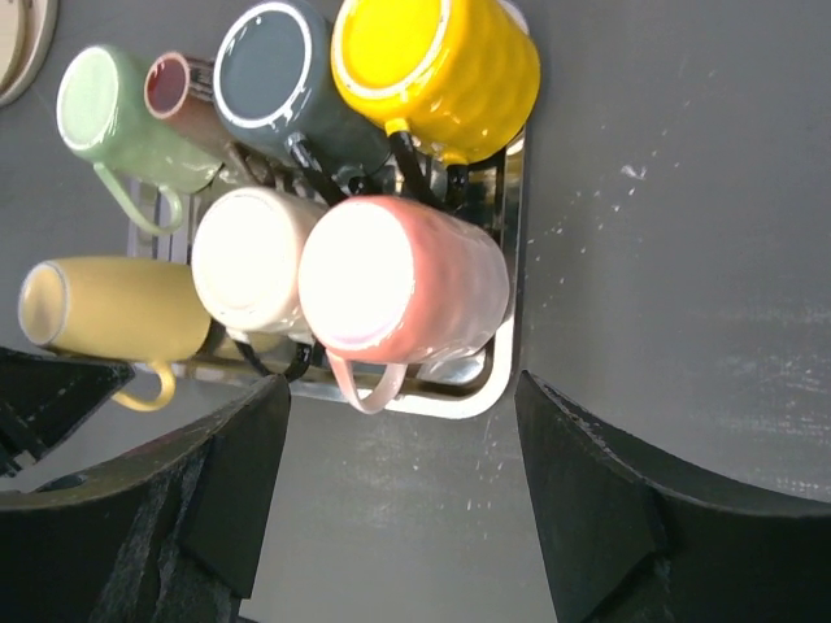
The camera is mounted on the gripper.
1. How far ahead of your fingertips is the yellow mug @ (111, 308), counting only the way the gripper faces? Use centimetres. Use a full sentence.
The remaining forward travel before the fingers are even with the yellow mug @ (111, 308) is 13.6 cm.
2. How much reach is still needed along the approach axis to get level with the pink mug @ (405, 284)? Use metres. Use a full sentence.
The fingertips would draw even with the pink mug @ (405, 284) after a forward move of 0.077 m.
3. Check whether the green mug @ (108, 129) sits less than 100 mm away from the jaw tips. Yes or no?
No.
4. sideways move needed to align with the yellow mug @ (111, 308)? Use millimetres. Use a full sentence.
To line the gripper up with the yellow mug @ (111, 308), it needs to move 195 mm to the left.
